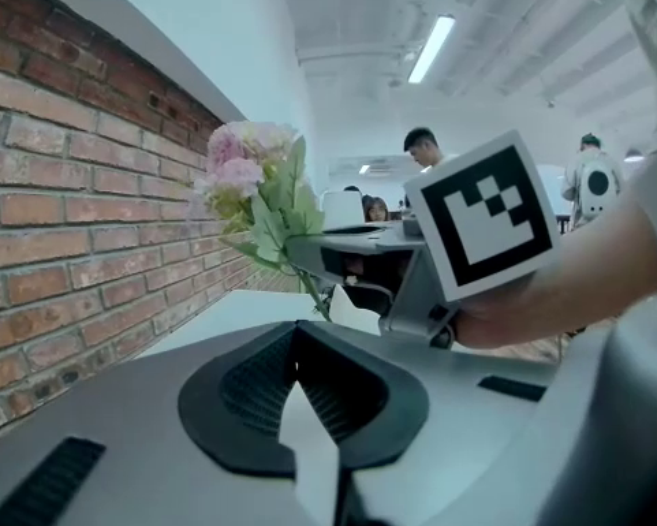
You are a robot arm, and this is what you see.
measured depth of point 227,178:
5.4 inches
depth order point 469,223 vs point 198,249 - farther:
Point 198,249
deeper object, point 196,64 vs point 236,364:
Point 196,64
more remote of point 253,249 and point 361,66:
Point 361,66
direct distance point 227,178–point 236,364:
5.2 inches
